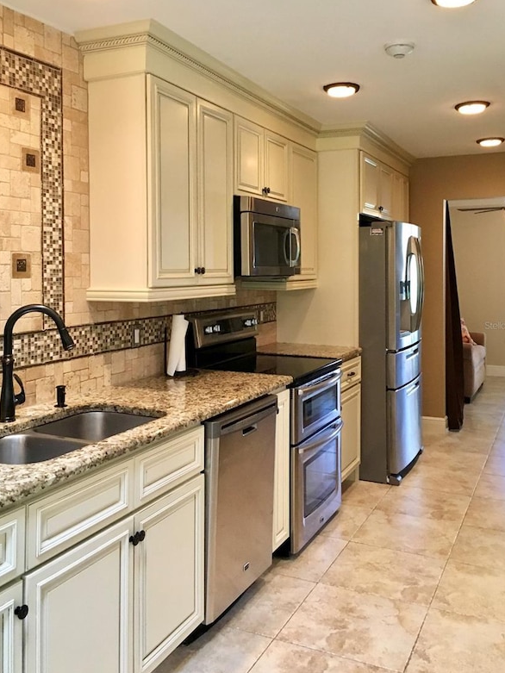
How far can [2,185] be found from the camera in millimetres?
2286

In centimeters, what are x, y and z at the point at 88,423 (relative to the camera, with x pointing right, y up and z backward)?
(-63, -33, -243)

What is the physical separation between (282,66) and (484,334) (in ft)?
21.2

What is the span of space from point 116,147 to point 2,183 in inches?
20.8

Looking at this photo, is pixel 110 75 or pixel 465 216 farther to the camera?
pixel 465 216

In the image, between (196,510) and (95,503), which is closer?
(95,503)

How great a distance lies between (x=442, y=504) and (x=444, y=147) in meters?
2.77

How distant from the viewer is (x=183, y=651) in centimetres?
243

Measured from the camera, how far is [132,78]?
101 inches

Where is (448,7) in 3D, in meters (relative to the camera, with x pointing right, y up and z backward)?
(0.73, 1.23, -2.35)

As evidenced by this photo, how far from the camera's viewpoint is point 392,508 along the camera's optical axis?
3.89 m

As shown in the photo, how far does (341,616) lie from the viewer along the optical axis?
2.69 metres

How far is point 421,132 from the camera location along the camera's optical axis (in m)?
4.45

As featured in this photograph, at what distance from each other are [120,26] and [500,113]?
2.55 meters

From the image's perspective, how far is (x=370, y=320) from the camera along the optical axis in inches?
168

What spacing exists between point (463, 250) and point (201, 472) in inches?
288

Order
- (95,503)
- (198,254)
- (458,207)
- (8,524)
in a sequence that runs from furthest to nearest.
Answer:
(458,207) → (198,254) → (95,503) → (8,524)

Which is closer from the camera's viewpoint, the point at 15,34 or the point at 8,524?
the point at 8,524

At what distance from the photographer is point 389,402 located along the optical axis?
429 cm

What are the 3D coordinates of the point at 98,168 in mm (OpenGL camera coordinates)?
(-650, 710, -2666)

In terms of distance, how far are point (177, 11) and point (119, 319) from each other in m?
1.31

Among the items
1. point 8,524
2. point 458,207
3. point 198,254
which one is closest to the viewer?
point 8,524

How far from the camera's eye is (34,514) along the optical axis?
1.63 metres
